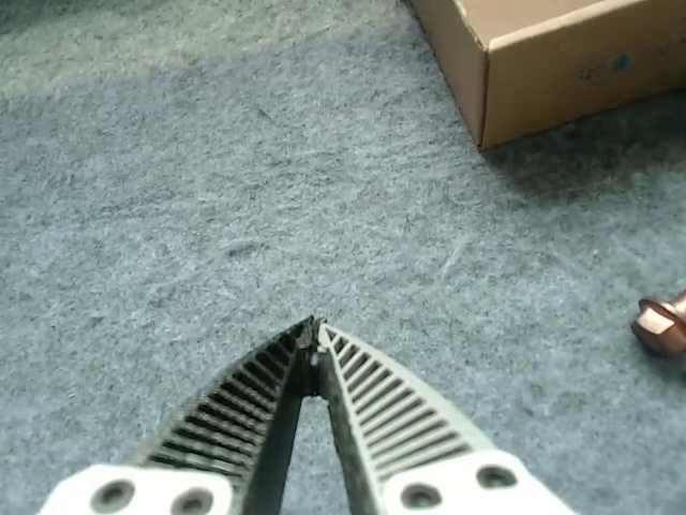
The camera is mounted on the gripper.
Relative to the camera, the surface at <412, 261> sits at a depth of 7.0 in.
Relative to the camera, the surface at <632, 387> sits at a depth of 5.7 in.
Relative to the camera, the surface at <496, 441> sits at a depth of 5.8 in.
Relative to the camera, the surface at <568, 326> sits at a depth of 6.2 in.
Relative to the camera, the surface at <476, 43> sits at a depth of 5.7 in.
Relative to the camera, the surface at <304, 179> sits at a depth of 8.0 in.
